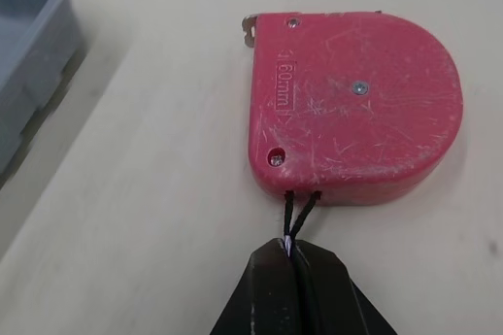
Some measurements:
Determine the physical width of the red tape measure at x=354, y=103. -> 0.056m
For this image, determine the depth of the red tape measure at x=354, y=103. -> 0.099m
